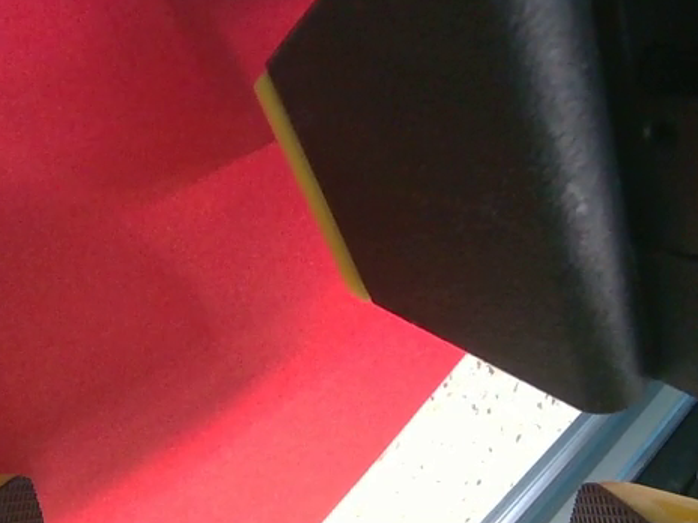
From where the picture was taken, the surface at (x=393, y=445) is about 150 mm away.
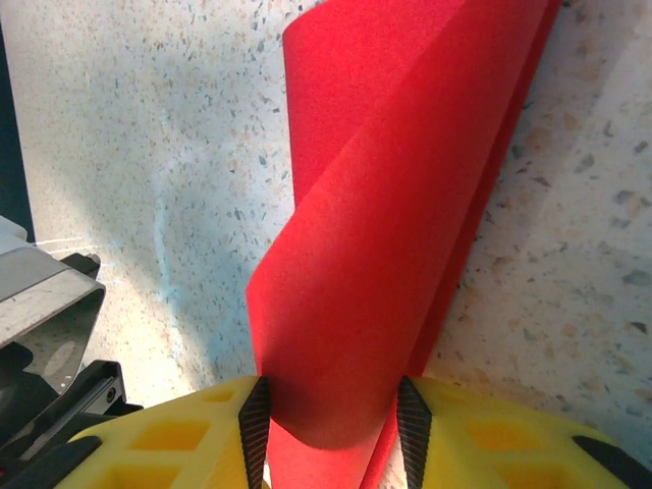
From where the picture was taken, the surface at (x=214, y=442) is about 61 mm away.
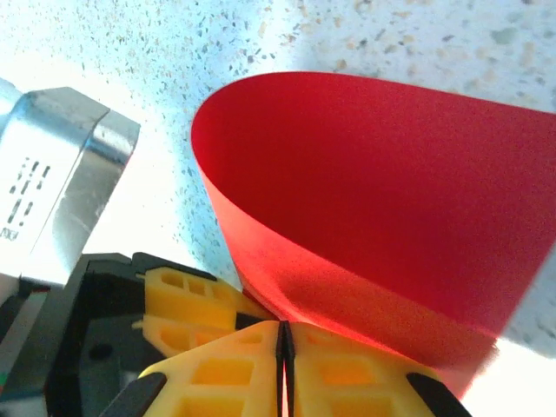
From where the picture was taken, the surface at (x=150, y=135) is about 192 mm away.
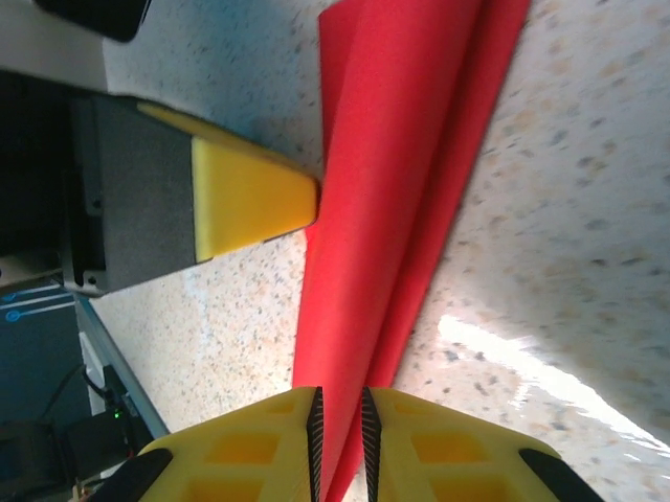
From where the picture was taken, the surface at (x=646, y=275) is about 81 mm away.
